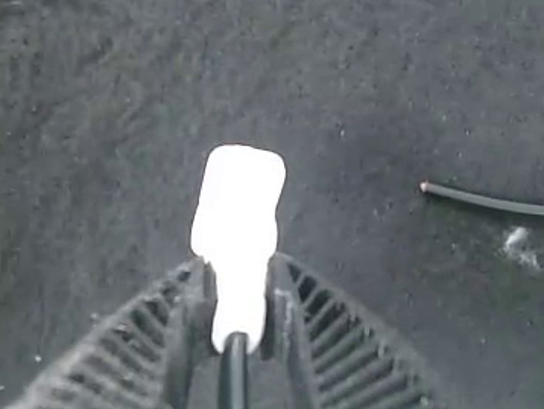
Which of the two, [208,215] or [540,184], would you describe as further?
[540,184]

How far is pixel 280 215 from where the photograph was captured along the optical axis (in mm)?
179

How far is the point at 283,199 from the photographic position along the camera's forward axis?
180 mm

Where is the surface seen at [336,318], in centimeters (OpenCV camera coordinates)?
(1.1, 1.9, 11.6)

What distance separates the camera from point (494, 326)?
17.8cm

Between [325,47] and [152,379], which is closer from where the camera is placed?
[152,379]

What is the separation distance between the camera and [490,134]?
0.590 ft

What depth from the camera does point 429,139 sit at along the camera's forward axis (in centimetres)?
18.0

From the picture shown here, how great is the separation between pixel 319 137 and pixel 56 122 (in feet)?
0.226

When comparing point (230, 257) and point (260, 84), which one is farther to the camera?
point (260, 84)

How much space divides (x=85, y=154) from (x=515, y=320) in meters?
0.119

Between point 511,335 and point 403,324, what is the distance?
2.8cm

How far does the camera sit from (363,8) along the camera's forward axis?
0.596 feet

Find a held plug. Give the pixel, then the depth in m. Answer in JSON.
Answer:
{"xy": [236, 206], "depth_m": 0.139}

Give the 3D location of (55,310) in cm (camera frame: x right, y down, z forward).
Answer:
(-5.5, 2.7, 17.9)

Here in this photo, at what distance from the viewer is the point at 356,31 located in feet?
0.595

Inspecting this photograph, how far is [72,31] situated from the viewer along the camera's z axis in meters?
0.182

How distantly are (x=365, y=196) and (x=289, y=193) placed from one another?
0.020 metres
